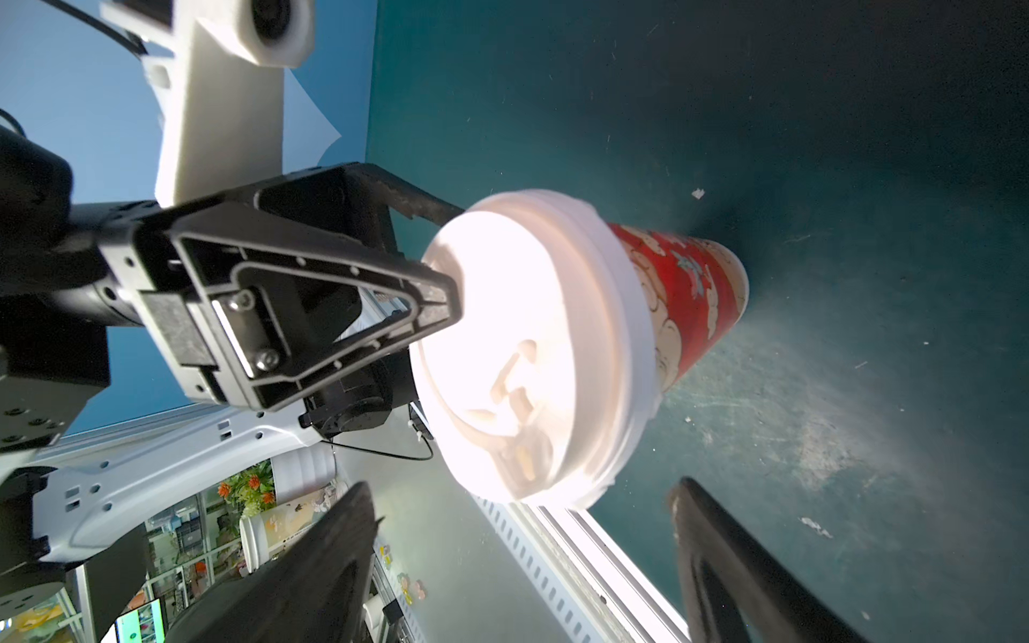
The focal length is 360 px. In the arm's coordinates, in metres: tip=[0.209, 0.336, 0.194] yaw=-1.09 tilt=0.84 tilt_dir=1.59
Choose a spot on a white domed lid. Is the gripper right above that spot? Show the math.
White domed lid: at (534, 339)
Where the gripper would land: (525, 506)
Error right in the image ≈ 0.000 m
Error up in the image ≈ 0.043 m
Image right, in the arm's axes = (cos(yaw), sin(yaw)) = (cos(-1.09), sin(-1.09)) = (0.462, -0.887)
Image up, in the arm's axes = (-sin(yaw), cos(yaw)) = (0.887, 0.462)
Move = error right × image right + error up × image up = 0.000 × (0.462, -0.887) + 0.043 × (0.887, 0.462) = (0.038, 0.020) m
New position = tip + move = (0.209, 0.336) + (0.038, 0.020) = (0.247, 0.356) m
Distance to move = √(0.038² + 0.020²) = 0.043 m
Lined up (within 0.02 m)? 0.043 ≥ 0.02, so no
